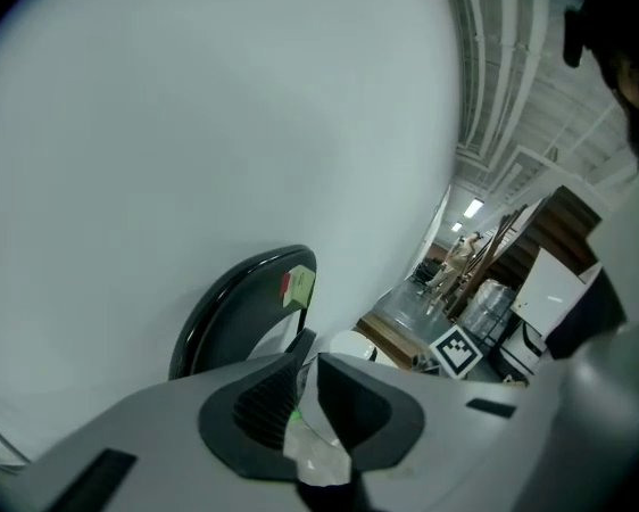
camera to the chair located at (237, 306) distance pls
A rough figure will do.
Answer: The chair located at (237, 306) sits about 7 inches away.
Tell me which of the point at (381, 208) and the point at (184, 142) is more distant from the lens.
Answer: The point at (381, 208).
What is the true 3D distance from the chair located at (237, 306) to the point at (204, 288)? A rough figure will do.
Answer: Roughly 6 inches.
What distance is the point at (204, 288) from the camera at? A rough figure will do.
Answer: It's about 11 inches away.
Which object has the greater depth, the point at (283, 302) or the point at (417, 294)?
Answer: The point at (417, 294), by depth.
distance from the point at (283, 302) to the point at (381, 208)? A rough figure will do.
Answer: About 24 inches apart.
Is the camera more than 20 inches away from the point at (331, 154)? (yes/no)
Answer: no
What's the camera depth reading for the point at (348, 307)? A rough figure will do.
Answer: It's about 46 inches away.
